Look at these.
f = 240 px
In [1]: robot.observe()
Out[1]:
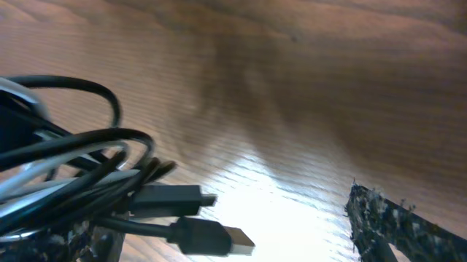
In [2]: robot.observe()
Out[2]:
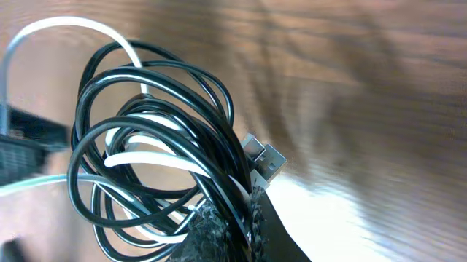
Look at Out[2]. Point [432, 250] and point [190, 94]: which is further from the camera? point [432, 250]
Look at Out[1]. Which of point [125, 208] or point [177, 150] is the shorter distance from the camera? point [125, 208]
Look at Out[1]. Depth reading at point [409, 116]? 11.4 cm
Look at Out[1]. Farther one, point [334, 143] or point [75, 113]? point [75, 113]
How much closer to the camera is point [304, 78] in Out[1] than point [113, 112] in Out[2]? 15.9 cm
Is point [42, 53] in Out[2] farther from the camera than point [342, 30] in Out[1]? yes
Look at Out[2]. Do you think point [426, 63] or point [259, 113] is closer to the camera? point [426, 63]
